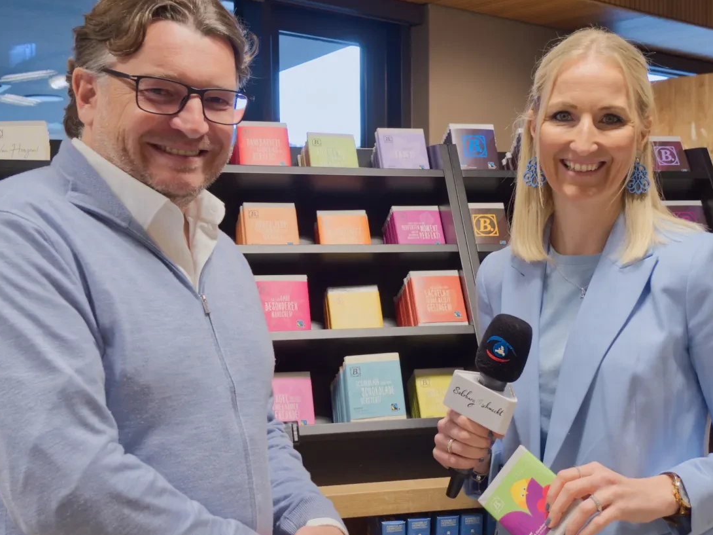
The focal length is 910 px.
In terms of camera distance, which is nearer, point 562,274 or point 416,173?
point 562,274

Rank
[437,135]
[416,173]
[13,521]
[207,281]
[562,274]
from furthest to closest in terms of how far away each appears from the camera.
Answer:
[437,135] > [416,173] > [562,274] > [207,281] > [13,521]

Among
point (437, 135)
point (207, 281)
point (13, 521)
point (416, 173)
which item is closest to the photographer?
point (13, 521)

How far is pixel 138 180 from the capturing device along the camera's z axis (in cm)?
139

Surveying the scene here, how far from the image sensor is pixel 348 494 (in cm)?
230

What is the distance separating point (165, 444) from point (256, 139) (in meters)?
1.64

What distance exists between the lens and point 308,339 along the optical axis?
2642 millimetres

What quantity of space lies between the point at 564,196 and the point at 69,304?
3.07 ft

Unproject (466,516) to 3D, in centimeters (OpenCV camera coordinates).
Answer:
(29, 64, 235)

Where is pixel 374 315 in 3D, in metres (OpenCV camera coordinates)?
(0.06, 0.15, 2.76)

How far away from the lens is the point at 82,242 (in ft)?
4.24

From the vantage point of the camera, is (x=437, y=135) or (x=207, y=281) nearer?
(x=207, y=281)

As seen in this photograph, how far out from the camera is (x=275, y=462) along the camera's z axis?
1646 mm

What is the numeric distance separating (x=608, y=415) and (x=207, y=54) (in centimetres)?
91

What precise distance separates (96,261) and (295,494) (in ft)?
1.85

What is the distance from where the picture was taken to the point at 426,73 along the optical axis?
681 centimetres

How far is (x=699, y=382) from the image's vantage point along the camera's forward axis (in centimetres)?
162

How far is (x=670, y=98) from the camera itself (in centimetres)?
735

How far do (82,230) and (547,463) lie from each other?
90 centimetres

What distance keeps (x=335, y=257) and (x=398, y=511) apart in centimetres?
87

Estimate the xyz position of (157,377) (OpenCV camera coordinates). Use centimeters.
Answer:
(-27, 15, 128)

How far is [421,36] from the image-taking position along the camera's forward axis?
22.6ft
